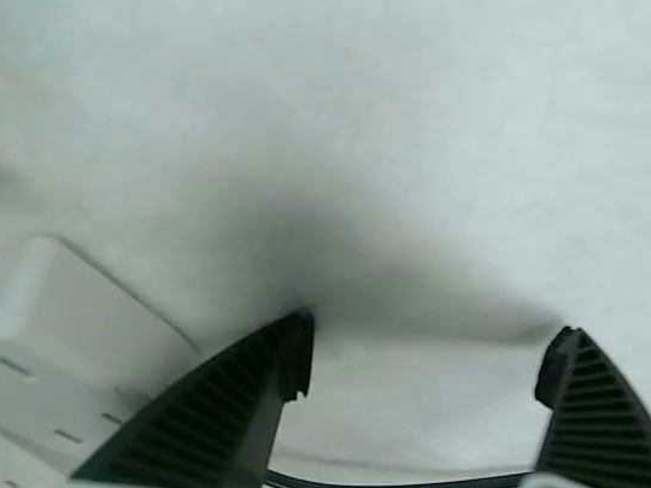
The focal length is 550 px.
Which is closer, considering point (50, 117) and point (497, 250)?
point (50, 117)

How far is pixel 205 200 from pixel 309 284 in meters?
0.032

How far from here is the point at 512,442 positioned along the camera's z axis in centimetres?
17.8

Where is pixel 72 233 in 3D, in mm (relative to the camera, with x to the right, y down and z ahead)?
(-52, -2, 113)

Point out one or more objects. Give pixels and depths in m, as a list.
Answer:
- socket block [22, 354]: 0.101 m

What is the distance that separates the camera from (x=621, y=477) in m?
0.084

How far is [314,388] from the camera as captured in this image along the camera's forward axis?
0.156 meters

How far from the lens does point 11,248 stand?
0.113 metres

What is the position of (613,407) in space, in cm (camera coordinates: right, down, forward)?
(5.0, 2.9, 9.6)

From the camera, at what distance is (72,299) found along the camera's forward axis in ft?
0.358

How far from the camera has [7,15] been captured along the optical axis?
8.1 cm

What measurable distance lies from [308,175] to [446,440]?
0.115 m

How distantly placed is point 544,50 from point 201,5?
52 millimetres

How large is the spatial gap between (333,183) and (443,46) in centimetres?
3.1

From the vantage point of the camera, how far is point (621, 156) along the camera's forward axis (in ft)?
0.322

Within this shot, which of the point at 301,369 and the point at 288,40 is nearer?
the point at 288,40

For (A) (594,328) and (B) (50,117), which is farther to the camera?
(A) (594,328)

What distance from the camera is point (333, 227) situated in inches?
4.39
